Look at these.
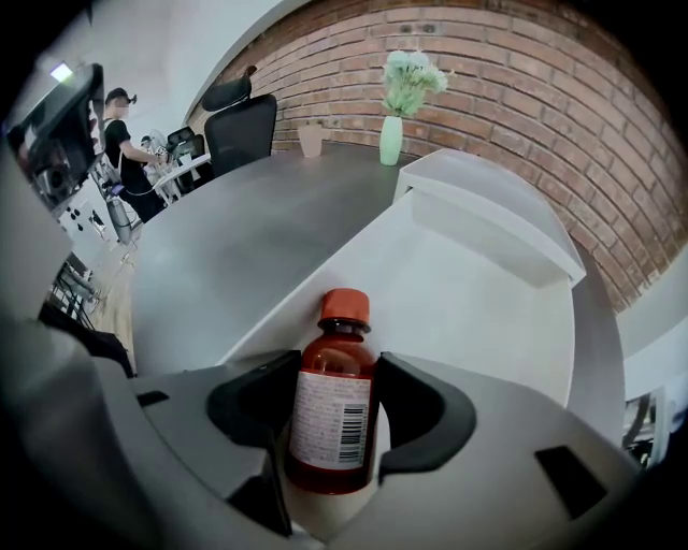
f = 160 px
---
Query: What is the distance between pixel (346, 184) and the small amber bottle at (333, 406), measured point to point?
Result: 13.8 inches
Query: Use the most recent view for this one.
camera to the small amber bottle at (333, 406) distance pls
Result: 2.6 inches
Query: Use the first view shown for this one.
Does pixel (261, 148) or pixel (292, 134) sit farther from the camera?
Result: pixel (292, 134)
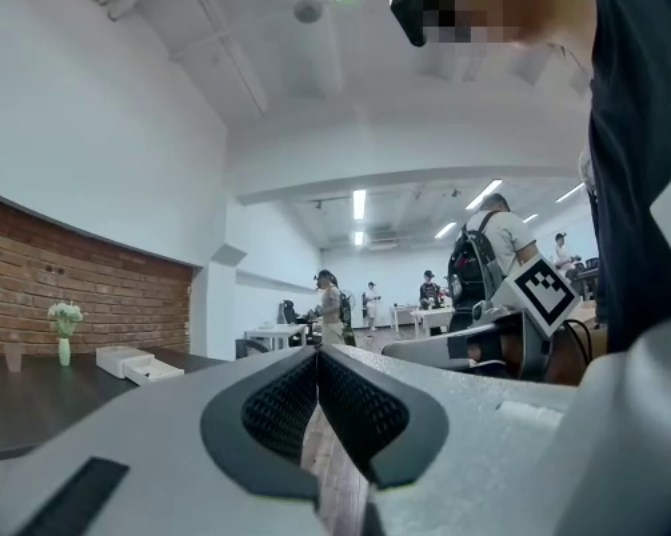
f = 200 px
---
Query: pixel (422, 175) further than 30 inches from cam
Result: yes
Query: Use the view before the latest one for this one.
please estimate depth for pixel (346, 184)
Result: 12.3 inches
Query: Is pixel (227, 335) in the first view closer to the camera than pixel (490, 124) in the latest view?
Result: yes
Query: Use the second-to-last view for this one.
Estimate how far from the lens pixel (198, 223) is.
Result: 10.3 inches
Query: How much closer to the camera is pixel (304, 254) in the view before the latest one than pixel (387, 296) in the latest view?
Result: 211.6 inches
